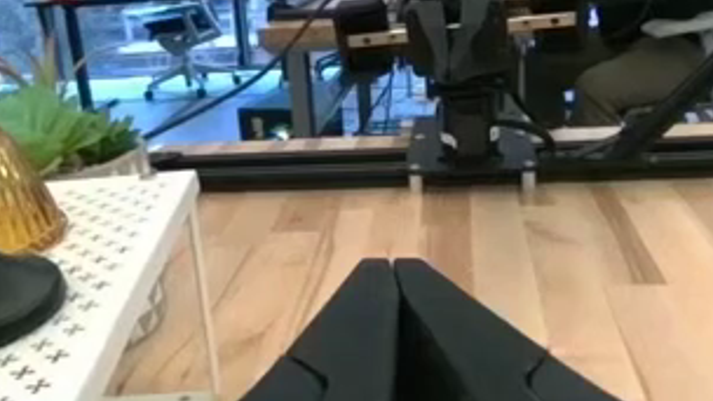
Out of the point at (352, 202) and the point at (575, 263), closest to the camera is the point at (575, 263).
In this photo, of the point at (470, 104) and the point at (409, 392), the more distant one is the point at (470, 104).
The point at (388, 214) lies at roughly 29.2 inches from the camera.
Of the point at (406, 364) and the point at (153, 12), the lower depth value goes to the point at (406, 364).
